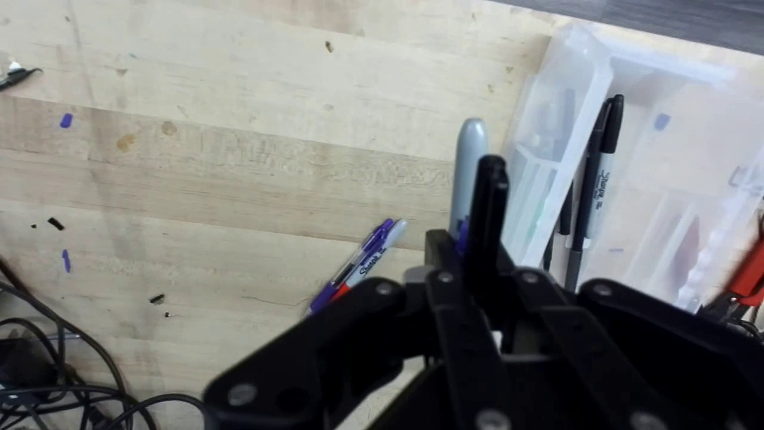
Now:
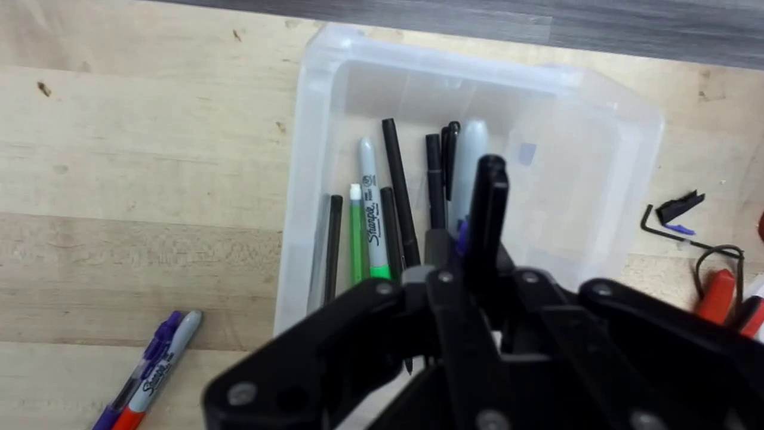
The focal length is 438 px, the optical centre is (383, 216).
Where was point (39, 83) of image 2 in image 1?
[326, 42]
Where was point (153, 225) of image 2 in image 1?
[385, 154]
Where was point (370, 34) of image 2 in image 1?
[569, 23]
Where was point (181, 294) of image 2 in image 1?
[394, 206]
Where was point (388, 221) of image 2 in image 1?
hidden
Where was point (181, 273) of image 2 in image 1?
[397, 191]
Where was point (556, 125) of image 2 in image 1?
[688, 102]
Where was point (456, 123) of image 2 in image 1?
[621, 95]
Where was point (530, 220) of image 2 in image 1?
[653, 172]
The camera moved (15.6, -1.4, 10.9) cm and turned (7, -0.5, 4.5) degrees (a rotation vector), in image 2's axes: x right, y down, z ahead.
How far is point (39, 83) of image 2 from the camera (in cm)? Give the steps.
Match in image 1: (326, 42)
Lens distortion: small
Without the rotation = (326, 42) rotated by (-7, 0.5, -4.5) degrees = (321, 106)
Parallax in x = 321 − 39 = 282 px
Pixels from centre = 321 − 383 = -62 px
Depth = (focal length × move right − pixels from centre × move ahead) / parallax = (438 × 15.6 − (-62) × 10.9) / 282 = (6832.8 − (-675.8)) / 282 = 7508.6 / 282 = 26.6 cm
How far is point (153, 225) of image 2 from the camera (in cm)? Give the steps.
Match in image 1: (385, 154)
Lens distortion: small
Without the rotation = (385, 154) rotated by (-7, 0.5, -4.5) degrees = (386, 208)
Parallax in x = 386 − 153 = 233 px
Pixels from centre = 386 − 383 = 3 px
Depth = (focal length × move right − pixels from centre × move ahead) / parallax = (438 × 15.6 − 3 × 10.9) / 233 = (6832.8 − 32.7) / 233 = 6800.1 / 233 = 29.2 cm
